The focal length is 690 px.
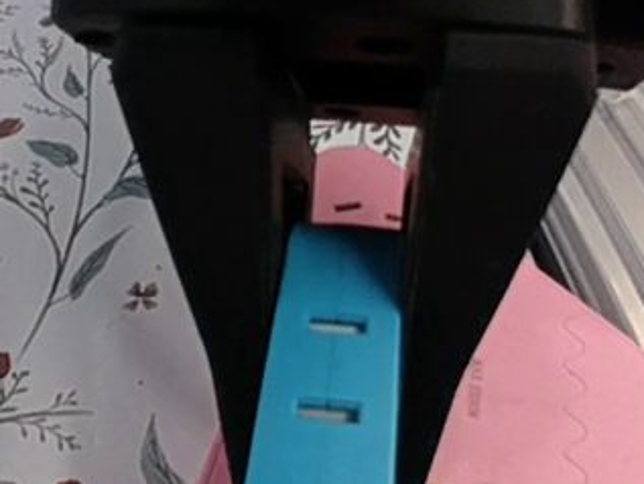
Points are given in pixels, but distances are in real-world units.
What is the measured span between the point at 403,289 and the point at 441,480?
2.35 inches

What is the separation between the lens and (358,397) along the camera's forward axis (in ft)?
0.27

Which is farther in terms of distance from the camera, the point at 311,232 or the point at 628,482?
the point at 628,482

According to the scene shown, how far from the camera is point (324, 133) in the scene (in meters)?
0.25

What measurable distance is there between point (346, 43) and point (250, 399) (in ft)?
0.17

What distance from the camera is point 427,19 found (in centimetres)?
7.9

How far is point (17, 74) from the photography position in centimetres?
26.4

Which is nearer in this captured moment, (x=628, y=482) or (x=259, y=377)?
(x=259, y=377)

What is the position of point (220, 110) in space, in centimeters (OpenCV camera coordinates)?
(-1.3, -1.6, 8.5)

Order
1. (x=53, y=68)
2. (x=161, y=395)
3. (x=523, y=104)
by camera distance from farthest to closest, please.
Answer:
(x=53, y=68) → (x=161, y=395) → (x=523, y=104)

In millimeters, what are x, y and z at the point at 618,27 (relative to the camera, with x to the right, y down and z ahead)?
(45, -32, 94)

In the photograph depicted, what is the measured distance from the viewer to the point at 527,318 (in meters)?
0.16

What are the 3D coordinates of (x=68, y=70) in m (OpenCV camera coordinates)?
(-0.106, -0.071, 0.269)

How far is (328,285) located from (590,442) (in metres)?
0.09

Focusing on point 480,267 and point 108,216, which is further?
point 108,216

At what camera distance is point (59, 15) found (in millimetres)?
84

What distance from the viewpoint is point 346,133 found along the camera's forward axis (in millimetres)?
253

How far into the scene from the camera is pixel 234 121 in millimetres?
85

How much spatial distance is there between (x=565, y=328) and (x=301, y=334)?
9.7 centimetres

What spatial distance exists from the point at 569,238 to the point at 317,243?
15.8 cm

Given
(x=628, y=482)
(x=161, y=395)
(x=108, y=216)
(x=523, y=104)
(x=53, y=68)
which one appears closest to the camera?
(x=523, y=104)

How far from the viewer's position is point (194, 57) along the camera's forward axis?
0.271 feet

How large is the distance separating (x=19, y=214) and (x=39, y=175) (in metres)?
0.02
